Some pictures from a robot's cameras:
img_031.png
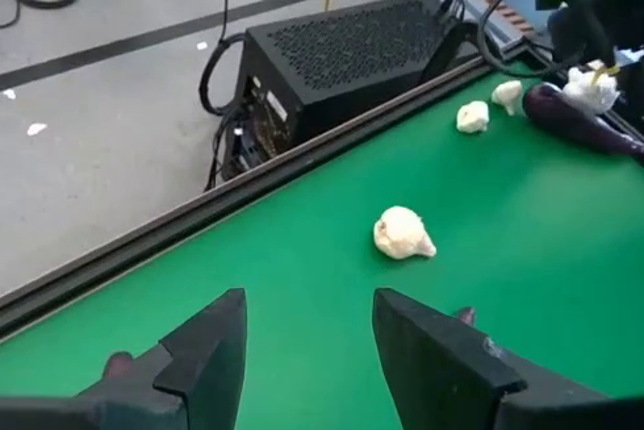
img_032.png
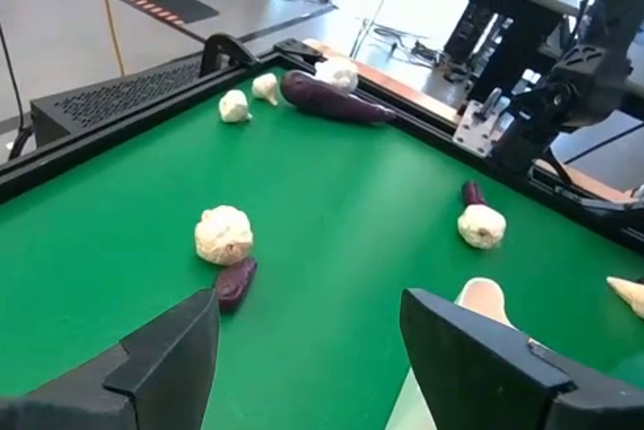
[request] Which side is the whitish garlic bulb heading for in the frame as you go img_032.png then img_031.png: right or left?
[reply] Right.
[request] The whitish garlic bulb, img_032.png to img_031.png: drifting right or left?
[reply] Right.
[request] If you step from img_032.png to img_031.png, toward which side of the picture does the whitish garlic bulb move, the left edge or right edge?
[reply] Right edge.
